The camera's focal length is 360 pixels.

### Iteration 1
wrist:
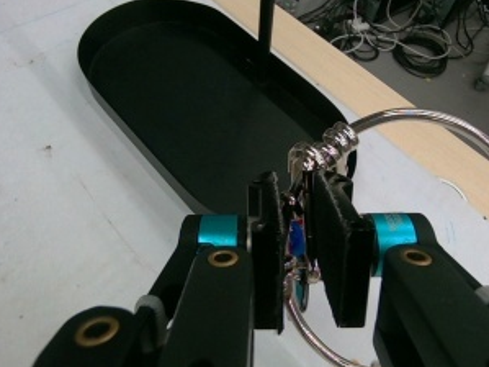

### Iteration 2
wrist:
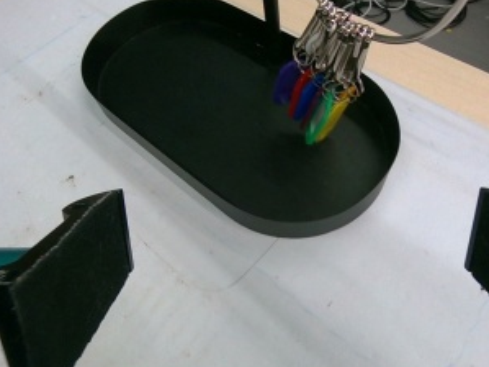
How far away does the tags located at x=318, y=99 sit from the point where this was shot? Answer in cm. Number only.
25.4

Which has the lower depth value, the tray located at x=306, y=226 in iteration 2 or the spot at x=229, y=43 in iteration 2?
tray located at x=306, y=226 in iteration 2

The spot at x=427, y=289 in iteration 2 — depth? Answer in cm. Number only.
22.4

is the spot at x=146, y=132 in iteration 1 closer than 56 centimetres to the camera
yep

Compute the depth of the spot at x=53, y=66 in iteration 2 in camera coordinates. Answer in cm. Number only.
36.9

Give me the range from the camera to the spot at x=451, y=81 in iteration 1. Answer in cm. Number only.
139.6

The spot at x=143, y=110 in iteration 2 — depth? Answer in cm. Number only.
32.5

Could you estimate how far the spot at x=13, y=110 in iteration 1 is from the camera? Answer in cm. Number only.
32.9

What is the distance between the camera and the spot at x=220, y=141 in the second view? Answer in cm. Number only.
29.9

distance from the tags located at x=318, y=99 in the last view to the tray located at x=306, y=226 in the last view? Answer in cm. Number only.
9.2

